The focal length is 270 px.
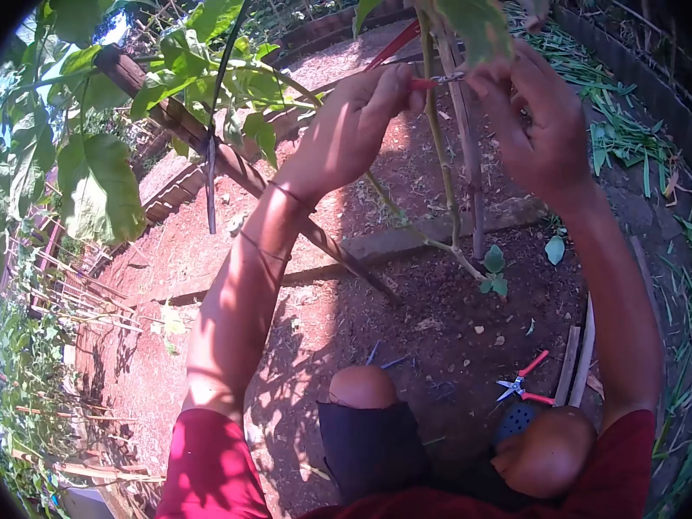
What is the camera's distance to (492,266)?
18.82 inches

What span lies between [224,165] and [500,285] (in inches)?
19.78

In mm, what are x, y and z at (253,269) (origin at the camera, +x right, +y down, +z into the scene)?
(-79, 8, 217)

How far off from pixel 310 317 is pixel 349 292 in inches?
6.29

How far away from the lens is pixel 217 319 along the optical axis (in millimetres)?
223

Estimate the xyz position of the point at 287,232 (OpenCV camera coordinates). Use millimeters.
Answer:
(-49, -23, 219)

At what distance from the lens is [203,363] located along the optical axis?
23.1cm

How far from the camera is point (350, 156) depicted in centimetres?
18.1

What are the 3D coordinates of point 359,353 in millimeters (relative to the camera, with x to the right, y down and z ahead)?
(39, 278, 757)

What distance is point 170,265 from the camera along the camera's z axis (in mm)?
1646

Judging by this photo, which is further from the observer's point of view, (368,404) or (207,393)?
(368,404)

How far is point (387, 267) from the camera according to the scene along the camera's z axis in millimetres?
802

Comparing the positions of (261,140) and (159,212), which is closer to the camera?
(261,140)

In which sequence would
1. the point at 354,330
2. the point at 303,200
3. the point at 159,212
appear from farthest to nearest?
1. the point at 159,212
2. the point at 354,330
3. the point at 303,200

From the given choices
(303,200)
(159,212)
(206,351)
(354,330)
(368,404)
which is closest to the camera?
(303,200)

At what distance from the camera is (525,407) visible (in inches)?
18.87

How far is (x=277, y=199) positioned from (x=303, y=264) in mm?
682

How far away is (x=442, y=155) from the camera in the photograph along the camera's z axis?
1.007 ft

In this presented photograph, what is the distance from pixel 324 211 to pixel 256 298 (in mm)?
939

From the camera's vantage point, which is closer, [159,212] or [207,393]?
[207,393]

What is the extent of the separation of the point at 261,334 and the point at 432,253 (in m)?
0.59

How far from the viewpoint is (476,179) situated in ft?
1.28

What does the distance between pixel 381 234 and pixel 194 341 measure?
647 mm
